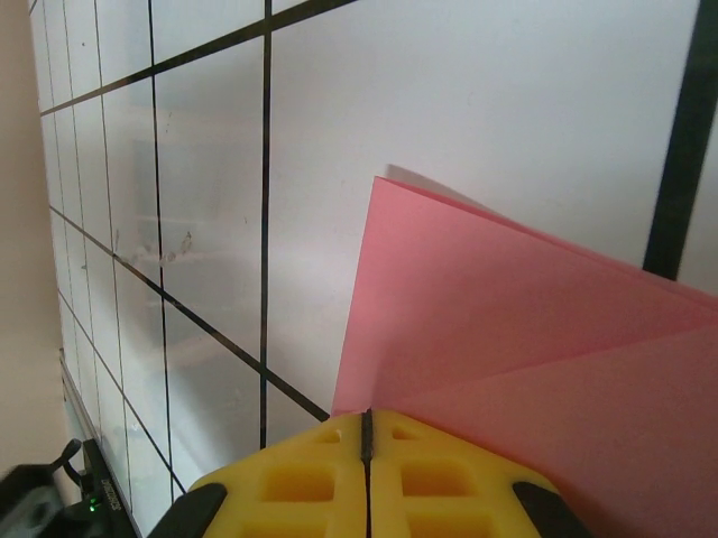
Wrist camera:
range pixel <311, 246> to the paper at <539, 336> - 0.063 m.
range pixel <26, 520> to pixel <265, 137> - 0.126 m.
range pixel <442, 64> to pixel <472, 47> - 0.006 m.
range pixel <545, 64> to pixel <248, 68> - 0.092 m.
